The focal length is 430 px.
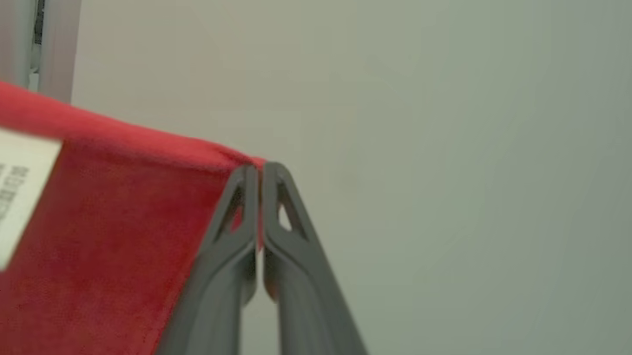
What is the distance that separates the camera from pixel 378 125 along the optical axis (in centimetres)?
40.1

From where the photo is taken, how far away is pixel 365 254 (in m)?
0.44

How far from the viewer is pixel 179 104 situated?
1.181 feet

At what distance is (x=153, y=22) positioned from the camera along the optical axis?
334 millimetres

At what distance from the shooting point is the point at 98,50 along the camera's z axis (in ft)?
1.09

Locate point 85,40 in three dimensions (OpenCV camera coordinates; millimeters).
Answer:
(-193, -115, 328)

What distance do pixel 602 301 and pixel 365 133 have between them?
32.5cm

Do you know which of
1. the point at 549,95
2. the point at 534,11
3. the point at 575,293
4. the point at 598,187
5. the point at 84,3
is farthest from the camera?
the point at 575,293

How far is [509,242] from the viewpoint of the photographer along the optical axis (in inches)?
18.31

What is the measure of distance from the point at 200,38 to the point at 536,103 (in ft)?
1.00

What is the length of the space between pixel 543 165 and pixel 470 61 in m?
0.13

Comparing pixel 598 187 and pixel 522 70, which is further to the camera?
pixel 598 187

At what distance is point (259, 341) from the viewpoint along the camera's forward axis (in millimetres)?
443

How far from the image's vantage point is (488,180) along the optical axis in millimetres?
438

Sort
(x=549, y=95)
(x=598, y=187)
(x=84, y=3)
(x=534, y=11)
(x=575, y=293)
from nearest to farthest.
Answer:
(x=84, y=3), (x=534, y=11), (x=549, y=95), (x=598, y=187), (x=575, y=293)

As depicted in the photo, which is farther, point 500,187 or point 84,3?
point 500,187

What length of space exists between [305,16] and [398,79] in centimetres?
9.9

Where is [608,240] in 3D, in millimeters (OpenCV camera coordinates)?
(293, 63, 484)

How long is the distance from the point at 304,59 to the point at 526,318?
363 millimetres

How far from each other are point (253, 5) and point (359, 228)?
0.23 m

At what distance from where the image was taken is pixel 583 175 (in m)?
0.45

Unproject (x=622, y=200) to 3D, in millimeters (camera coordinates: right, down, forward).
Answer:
(298, 22, 469)

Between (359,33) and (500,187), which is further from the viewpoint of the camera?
(500,187)
